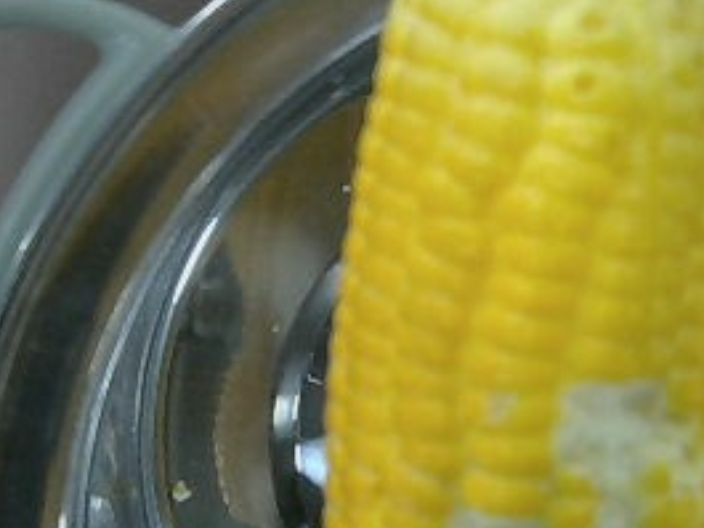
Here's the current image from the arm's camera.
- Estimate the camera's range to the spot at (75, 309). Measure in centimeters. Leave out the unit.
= 18.9
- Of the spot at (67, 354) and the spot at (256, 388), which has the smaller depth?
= spot at (67, 354)
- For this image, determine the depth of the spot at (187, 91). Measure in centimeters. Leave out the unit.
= 18.4
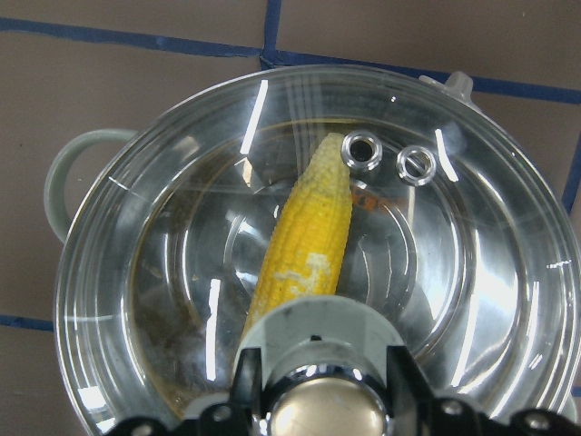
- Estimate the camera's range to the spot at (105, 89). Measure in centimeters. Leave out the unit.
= 31.5
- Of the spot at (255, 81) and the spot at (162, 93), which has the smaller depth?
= spot at (255, 81)
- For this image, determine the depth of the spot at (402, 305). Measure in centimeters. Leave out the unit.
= 29.5
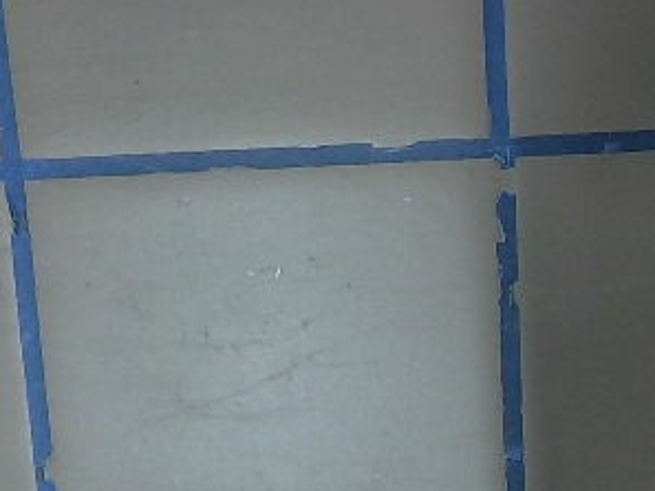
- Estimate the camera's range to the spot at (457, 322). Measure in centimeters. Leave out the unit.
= 51.1
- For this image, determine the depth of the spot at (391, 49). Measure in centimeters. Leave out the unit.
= 49.4
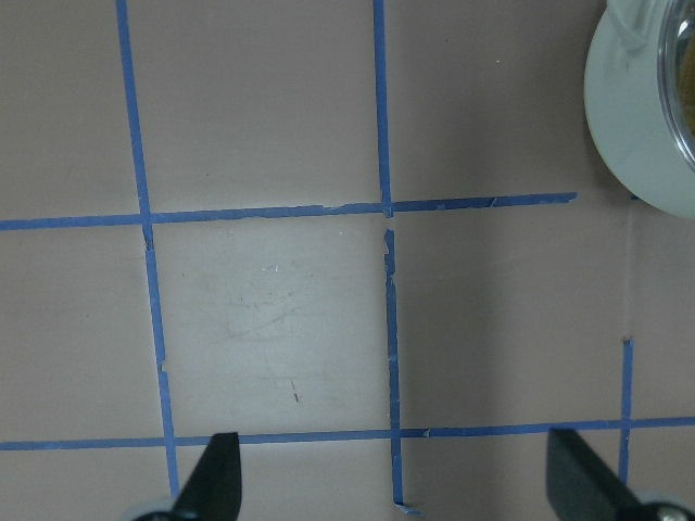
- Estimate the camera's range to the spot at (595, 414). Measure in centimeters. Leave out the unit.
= 53.0
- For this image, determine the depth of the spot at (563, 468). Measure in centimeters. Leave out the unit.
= 13.4
